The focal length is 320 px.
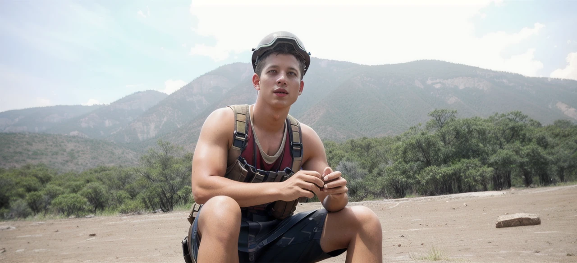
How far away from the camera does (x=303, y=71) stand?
2.25m

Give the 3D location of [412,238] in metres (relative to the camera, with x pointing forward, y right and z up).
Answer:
(5.84, 2.27, -1.96)

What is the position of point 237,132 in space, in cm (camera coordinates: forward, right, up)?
(187, -30, -1)

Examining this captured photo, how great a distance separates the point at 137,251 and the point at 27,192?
31.9 metres

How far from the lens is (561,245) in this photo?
13.2 ft

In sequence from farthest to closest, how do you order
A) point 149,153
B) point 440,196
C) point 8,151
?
point 8,151
point 149,153
point 440,196

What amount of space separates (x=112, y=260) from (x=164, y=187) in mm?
17644

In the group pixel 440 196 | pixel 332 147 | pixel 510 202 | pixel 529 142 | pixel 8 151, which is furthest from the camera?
pixel 8 151

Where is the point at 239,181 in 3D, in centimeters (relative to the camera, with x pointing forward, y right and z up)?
(181, -28, -29)

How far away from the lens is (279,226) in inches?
77.3

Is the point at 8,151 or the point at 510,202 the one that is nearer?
the point at 510,202

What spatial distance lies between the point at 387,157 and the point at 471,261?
3166 cm

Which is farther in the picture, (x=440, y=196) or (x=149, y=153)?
(x=149, y=153)

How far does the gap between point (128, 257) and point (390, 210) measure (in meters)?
8.71

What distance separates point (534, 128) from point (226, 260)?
43802 mm

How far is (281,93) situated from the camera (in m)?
1.96

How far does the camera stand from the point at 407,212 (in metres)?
10.7

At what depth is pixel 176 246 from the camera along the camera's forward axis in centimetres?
671

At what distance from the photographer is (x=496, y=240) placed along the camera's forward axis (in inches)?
187

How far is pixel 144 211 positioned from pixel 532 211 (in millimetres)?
21241

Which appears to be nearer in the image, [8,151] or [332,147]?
[332,147]

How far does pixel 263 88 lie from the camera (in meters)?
1.99

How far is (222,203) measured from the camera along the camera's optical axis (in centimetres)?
152
